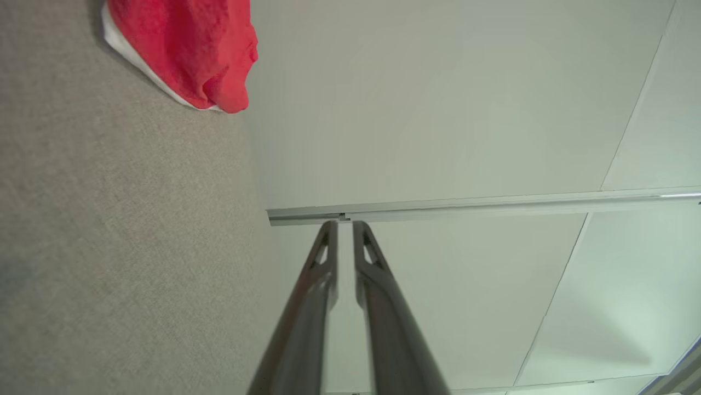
**which is deeper point 94,71 or point 211,118
Tell me briefly.**
I'd go with point 211,118.

**Of the two, point 367,31 and the garment at 187,49, which one is farther back? Tell me briefly.**
Looks like point 367,31.

**Please compute the straight-line distance between point 420,145 and the garment at 187,49. Use mm. Tell me briefly.**
Somewhere around 613 millimetres.

**How much distance separates the camera from point 420,145? Use mm. Tell me briefly.**
The camera is 708 millimetres from point 420,145.

**Range to point 552,32? Use mm. Tell me briefly.**
Somewhere near 577 millimetres.

